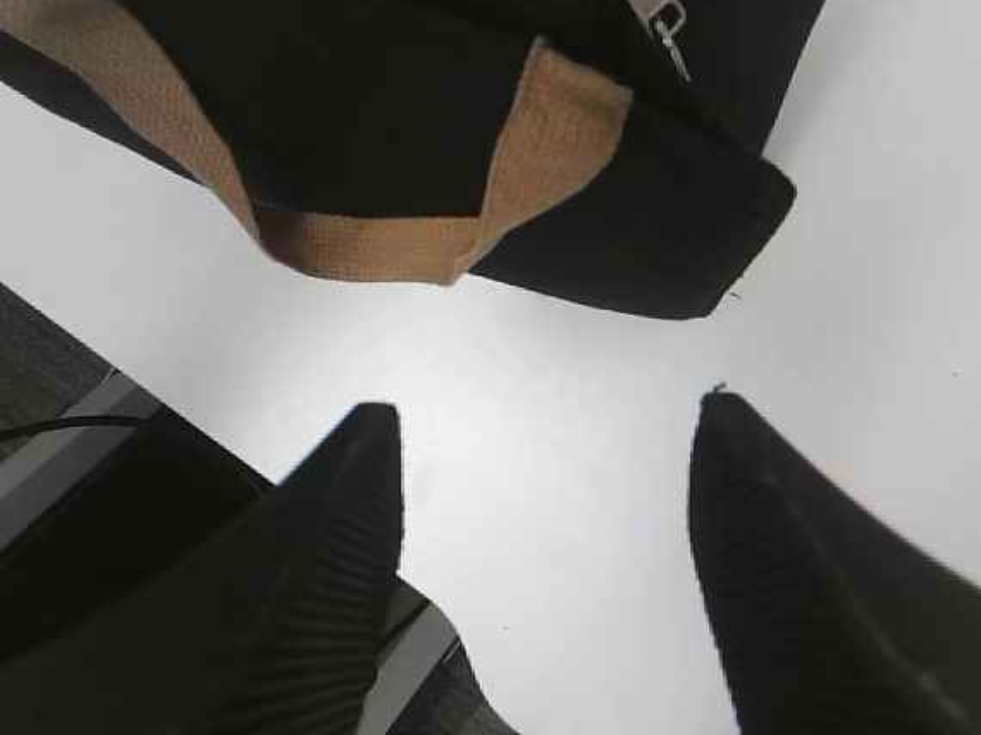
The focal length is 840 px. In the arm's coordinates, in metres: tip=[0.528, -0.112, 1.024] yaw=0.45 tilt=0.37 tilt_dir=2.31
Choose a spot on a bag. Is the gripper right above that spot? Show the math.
Bag: pixel (425, 93)
Where the gripper would land: (598, 303)
Offset right in the picture ≈ -0.031 m
Offset up in the picture ≈ 0.063 m
Picture right, in the arm's axes = (cos(yaw), sin(yaw)) = (cos(0.45), sin(0.45)) = (0.900, 0.435)
Picture up, in the arm's axes = (-sin(yaw), cos(yaw)) = (-0.435, 0.900)
Move = offset right × picture right + offset up × picture up = -0.031 × (0.900, 0.435) + 0.063 × (-0.435, 0.900) = (-0.055, 0.043) m
Goal = tip + move = (0.528, -0.112) + (-0.055, 0.043) = (0.473, -0.069) m
Length of the move = √((-0.055)² + 0.043²) = 0.070 m
Lined up (within 0.02 m)? 0.070 ≥ 0.02, so no
